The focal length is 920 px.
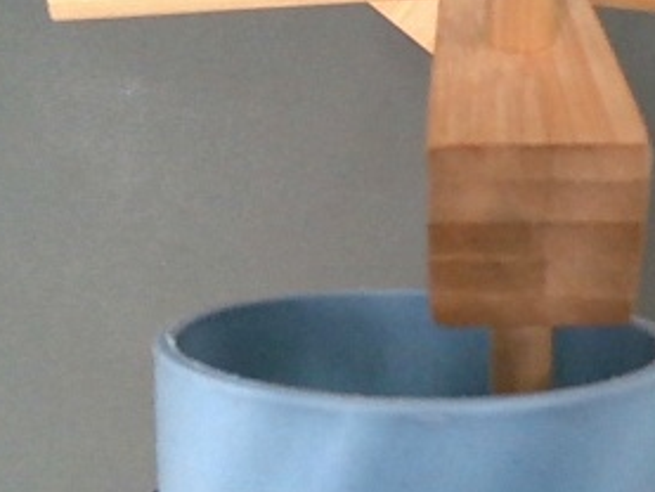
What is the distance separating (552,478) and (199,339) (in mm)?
74

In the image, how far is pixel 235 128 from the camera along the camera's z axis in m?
0.479

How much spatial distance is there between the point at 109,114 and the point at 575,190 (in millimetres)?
411

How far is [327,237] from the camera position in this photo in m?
0.505

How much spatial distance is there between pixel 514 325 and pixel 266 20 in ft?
1.182

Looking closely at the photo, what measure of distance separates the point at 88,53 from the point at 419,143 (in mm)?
170

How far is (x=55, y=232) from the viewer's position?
525mm

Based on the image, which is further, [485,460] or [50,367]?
[50,367]

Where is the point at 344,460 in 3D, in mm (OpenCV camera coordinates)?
(2, 24, 104)

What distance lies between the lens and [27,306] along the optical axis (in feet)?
1.816

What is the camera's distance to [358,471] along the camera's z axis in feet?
0.339

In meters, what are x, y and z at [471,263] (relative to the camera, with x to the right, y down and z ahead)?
(0.017, 0.002, 0.108)

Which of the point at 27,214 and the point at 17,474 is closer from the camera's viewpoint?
the point at 27,214

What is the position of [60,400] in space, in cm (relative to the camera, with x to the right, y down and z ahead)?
(-15.9, 9.4, 58.8)

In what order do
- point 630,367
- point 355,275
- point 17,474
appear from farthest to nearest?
point 17,474, point 355,275, point 630,367

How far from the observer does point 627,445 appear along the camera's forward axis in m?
0.110

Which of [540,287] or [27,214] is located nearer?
[540,287]

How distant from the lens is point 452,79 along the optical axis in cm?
11.5

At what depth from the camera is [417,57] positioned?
0.447 m

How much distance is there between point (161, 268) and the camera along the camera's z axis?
52.9 cm

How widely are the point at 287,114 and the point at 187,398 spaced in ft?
1.190

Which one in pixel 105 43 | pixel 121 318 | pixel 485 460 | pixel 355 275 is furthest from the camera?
pixel 121 318
